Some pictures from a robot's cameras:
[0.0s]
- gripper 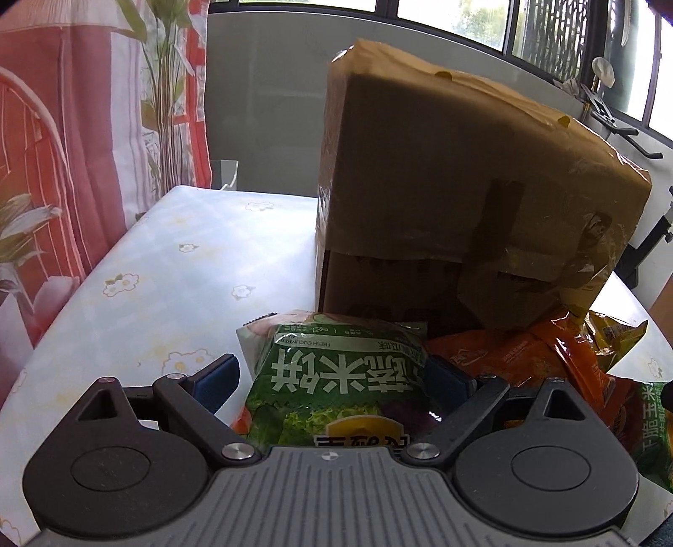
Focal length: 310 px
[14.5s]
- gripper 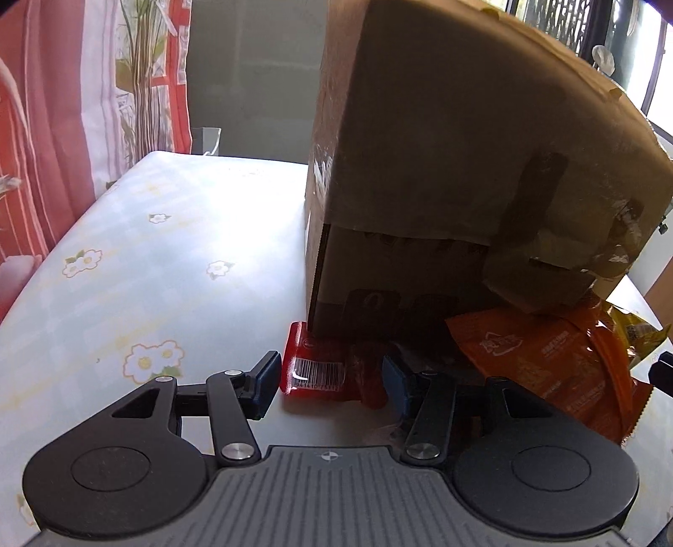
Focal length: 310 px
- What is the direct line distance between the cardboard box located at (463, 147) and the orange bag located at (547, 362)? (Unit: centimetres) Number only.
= 11.1
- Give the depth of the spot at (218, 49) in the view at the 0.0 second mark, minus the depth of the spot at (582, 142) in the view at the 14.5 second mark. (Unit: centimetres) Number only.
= 91.9
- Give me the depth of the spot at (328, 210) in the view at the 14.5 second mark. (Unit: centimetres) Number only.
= 15.4
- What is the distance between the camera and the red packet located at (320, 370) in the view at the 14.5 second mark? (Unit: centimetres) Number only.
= 20.0
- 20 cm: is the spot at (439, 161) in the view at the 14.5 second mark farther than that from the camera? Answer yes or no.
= No.
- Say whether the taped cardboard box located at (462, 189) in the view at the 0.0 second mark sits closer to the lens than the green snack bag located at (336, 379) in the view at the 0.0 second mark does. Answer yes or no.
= No.
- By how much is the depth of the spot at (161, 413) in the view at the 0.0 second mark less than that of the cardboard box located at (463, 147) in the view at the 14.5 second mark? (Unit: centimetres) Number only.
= 4.6
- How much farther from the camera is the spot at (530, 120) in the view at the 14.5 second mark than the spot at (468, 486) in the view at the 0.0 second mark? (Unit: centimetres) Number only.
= 6.5
